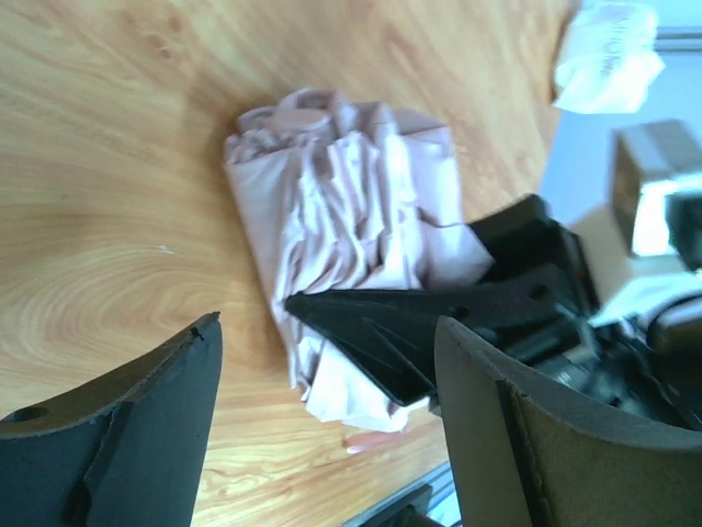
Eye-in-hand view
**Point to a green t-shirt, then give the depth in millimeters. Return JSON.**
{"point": null, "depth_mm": null}

